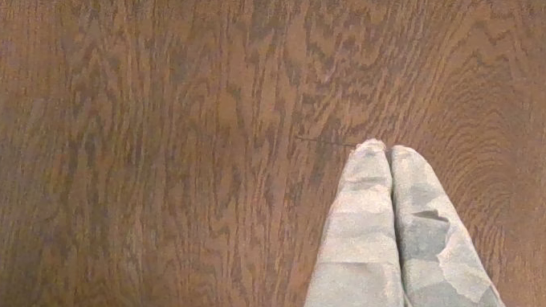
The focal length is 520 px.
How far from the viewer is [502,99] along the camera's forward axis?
24.54 inches

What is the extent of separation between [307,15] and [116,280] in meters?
0.392

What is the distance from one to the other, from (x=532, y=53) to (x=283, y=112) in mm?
324

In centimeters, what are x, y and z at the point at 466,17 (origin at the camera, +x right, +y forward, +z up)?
(24.2, 62.9, 17.0)

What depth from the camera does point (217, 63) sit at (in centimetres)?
64.1

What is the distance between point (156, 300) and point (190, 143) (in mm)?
192

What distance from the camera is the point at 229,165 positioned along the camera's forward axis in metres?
0.632

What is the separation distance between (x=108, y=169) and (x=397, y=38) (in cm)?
38.3

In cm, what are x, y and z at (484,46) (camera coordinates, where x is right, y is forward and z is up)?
(26.6, 62.7, 13.5)

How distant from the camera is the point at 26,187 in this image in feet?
2.110

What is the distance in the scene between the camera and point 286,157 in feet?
2.066

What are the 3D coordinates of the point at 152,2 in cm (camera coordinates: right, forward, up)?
(-14.1, 65.0, 17.9)

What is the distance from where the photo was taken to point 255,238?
625 millimetres

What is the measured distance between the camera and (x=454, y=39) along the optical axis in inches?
24.75

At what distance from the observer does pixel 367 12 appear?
635 millimetres

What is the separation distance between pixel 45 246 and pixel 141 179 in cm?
13.7

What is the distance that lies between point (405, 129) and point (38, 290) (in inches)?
18.79

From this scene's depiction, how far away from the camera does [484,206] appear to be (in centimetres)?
61.8
